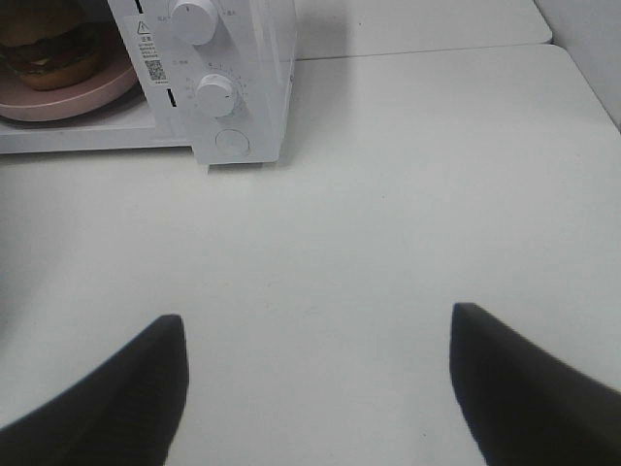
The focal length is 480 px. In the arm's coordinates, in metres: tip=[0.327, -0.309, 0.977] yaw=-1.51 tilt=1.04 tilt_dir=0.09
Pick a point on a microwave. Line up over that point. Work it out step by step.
Microwave: pixel (195, 75)
Going straight down, the gripper lands: below the image
Error right in the image ≈ -0.113 m
Error up in the image ≈ 0.346 m
Image right, in the arm's axes = (cos(yaw), sin(yaw)) = (cos(-1.51), sin(-1.51)) = (0.061, -0.998)
Image up, in the arm's axes = (-sin(yaw), cos(yaw)) = (0.998, 0.061)
Move = error right × image right + error up × image up = -0.113 × (0.061, -0.998) + 0.346 × (0.998, 0.061) = (0.338, 0.134) m
Goal = tip + move = (0.327, -0.309) + (0.338, 0.134) = (0.665, -0.175) m
Length of the move = √(0.338² + 0.134²) = 0.364 m
Lined up to begin with (within 0.02 m)? 0.364 ≥ 0.02, so no
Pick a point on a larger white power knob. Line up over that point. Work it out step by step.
Larger white power knob: pixel (195, 18)
Going straight down, the gripper lands: below the image
Error right in the image ≈ -0.099 m
Error up in the image ≈ 0.337 m
Image right, in the arm's axes = (cos(yaw), sin(yaw)) = (cos(-1.51), sin(-1.51)) = (0.061, -0.998)
Image up, in the arm's axes = (-sin(yaw), cos(yaw)) = (0.998, 0.061)
Move = error right × image right + error up × image up = -0.099 × (0.061, -0.998) + 0.337 × (0.998, 0.061) = (0.330, 0.119) m
Goal = tip + move = (0.327, -0.309) + (0.330, 0.119) = (0.657, -0.190) m
Length of the move = √(0.330² + 0.119²) = 0.351 m
Lined up to begin with (within 0.02 m)? 0.351 ≥ 0.02, so no
